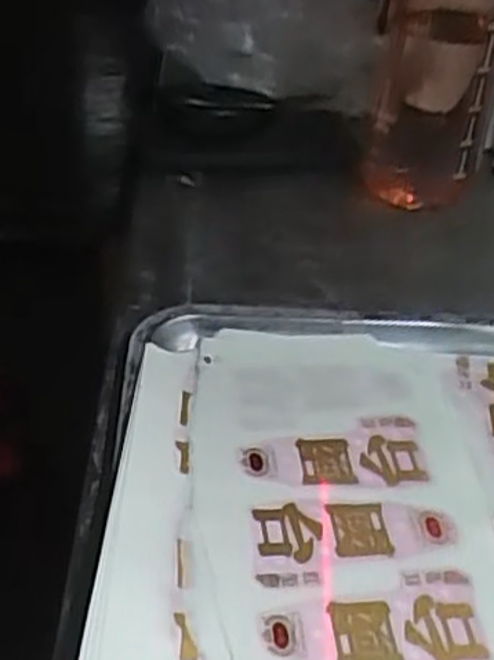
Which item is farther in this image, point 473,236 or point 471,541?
point 473,236

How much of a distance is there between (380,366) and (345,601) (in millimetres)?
152

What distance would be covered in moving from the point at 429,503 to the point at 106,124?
2094 mm

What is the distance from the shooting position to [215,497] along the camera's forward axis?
16.24 inches

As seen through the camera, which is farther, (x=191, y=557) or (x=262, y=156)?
(x=262, y=156)

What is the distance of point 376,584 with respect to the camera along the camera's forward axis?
1.242 feet

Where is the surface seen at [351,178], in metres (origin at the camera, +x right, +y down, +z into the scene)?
(0.075, -0.109, 0.674)

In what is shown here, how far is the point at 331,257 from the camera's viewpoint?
24.20 inches

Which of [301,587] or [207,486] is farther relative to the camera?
[207,486]

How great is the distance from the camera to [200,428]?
447 millimetres

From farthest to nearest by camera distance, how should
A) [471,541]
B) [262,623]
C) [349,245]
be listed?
1. [349,245]
2. [471,541]
3. [262,623]

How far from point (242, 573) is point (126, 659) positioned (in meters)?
0.07

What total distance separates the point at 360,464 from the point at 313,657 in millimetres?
109

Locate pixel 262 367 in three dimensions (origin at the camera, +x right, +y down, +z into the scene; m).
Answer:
(0.008, 0.020, 0.479)

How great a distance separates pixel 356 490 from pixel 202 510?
0.07 m

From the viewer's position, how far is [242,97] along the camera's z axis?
0.77 m

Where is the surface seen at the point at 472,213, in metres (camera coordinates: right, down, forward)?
(0.153, -0.079, 0.640)

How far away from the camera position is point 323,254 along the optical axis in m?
0.61

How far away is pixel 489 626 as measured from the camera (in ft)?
1.21

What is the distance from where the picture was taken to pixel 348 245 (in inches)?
24.51

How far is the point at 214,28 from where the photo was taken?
0.73 meters

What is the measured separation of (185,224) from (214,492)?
0.868 ft

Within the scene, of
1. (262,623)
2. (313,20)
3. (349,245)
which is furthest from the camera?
(313,20)
